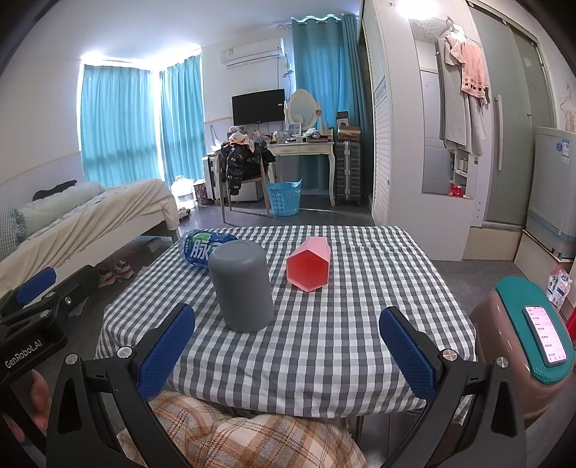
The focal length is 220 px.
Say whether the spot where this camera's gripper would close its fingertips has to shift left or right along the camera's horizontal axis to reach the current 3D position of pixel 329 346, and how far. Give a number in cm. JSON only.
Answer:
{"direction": "right", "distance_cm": 4.7}

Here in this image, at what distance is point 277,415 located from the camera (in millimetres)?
171

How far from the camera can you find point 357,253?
0.426 meters

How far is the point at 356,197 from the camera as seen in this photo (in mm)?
2340

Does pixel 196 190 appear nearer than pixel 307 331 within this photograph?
No

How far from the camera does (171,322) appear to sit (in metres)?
0.081

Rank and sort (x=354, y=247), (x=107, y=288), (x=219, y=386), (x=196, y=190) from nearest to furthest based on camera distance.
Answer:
(x=219, y=386), (x=354, y=247), (x=107, y=288), (x=196, y=190)

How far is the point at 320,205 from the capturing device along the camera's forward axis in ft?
8.105

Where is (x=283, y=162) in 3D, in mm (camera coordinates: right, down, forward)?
(-65, -1025, 2730)

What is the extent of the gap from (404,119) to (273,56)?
228.2cm

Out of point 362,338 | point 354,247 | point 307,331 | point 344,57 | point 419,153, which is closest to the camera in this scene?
point 362,338

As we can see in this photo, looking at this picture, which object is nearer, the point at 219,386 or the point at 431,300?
the point at 219,386

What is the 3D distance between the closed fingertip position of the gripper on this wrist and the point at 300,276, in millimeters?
199

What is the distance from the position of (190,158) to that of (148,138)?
0.863 metres

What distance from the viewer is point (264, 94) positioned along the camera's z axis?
238.8cm

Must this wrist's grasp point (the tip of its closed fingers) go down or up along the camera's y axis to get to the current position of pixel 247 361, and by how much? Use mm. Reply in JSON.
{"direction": "down", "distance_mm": 97}

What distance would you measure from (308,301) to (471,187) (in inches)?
54.91

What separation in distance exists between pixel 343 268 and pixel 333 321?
5.18 inches

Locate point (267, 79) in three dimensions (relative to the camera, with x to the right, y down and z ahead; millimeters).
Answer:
(-273, -2133, 2331)

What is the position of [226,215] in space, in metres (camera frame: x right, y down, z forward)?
(-0.669, -0.289, 2.344)

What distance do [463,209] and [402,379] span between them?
4.424 feet

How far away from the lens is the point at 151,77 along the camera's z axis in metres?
2.445

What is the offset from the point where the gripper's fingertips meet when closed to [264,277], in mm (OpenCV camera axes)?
(-29, 4, 124)

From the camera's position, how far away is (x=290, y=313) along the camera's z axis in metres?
0.293

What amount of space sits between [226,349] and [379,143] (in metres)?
1.808

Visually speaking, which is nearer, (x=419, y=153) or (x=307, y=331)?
(x=307, y=331)

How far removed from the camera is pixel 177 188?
8.926 feet
